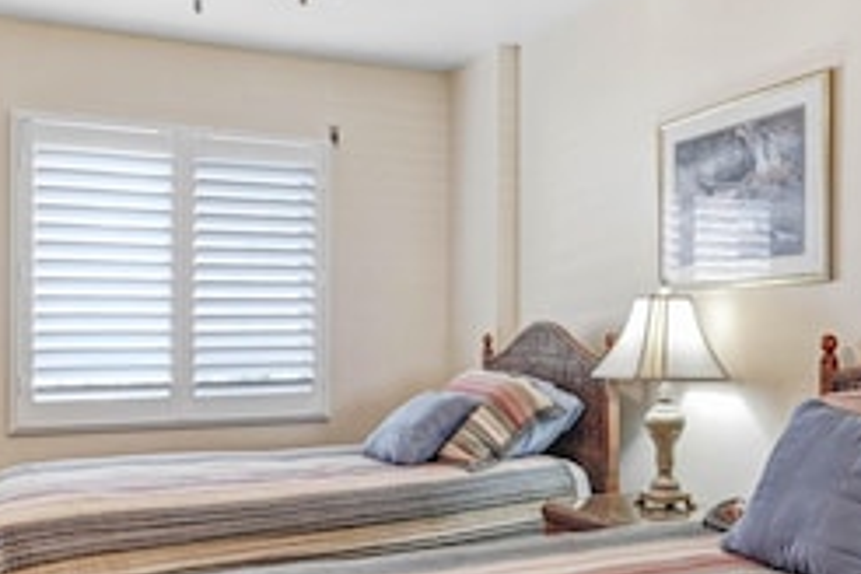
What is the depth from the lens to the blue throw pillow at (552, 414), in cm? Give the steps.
Opposite edges: (545, 380), (523, 458)
True size across the line of sight ≈ 30.2 cm
Size in the image = √((545 − 523)² + (458 − 380)²) = 81 px
Focal length ≈ 980 px
Distance = focal length × true size / size in the image = 980 × 30.2 / 81 = 365.4 cm
